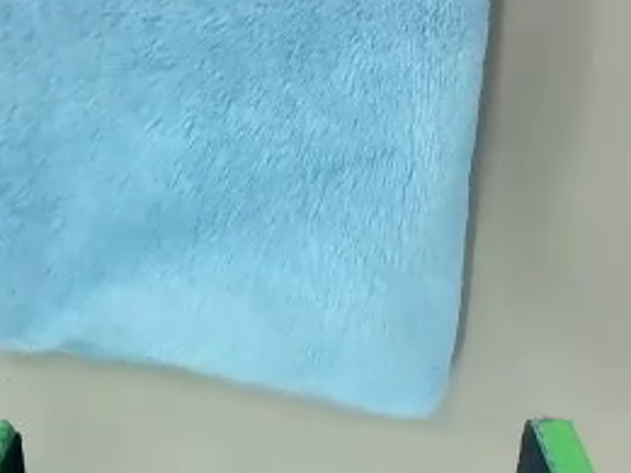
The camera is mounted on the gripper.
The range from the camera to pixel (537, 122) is 24.6cm.
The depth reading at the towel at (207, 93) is 26.5cm.
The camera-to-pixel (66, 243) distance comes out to 28.7cm.
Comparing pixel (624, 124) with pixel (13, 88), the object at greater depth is pixel (13, 88).
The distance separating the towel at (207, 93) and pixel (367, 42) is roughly 5.2cm.
